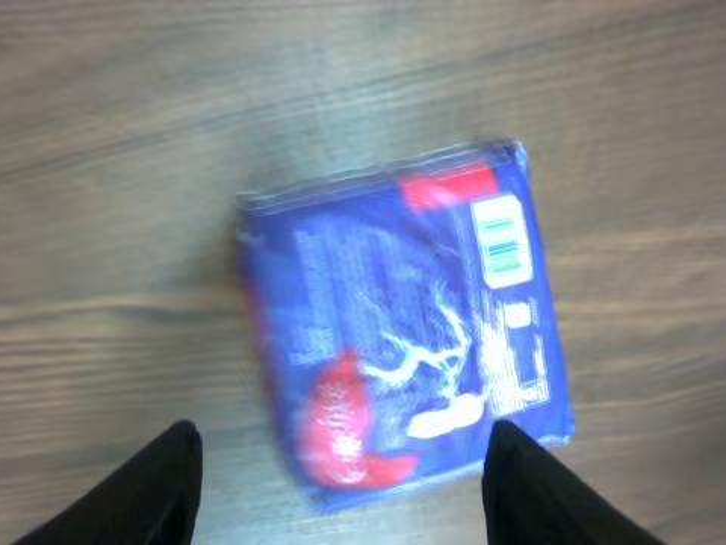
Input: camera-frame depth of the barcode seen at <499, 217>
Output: ~0.205 meters
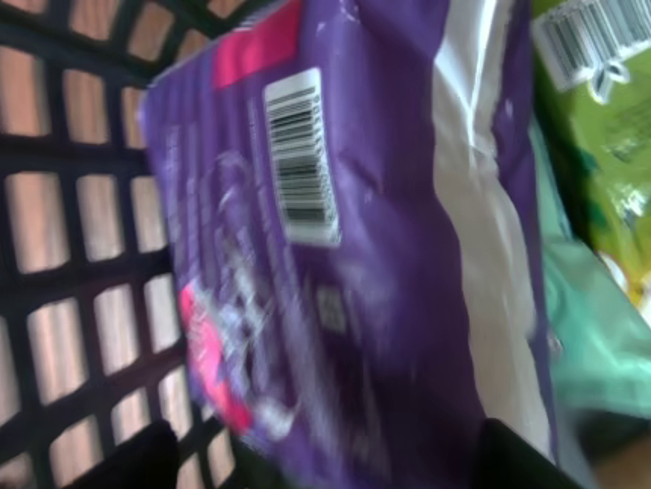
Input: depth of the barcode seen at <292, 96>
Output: ~0.095 meters
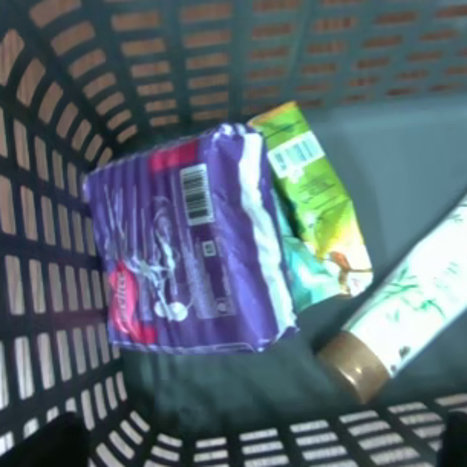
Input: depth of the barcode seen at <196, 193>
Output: ~0.281 meters
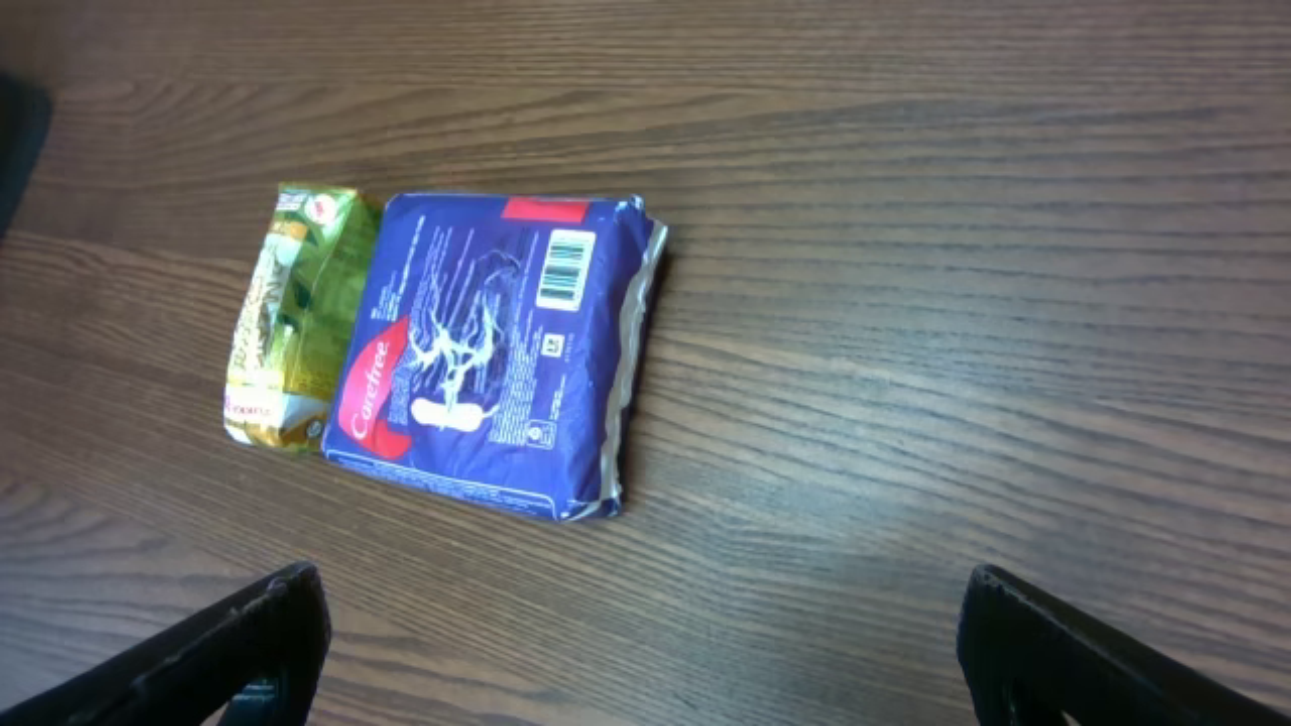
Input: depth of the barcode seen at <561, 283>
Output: ~0.256 meters
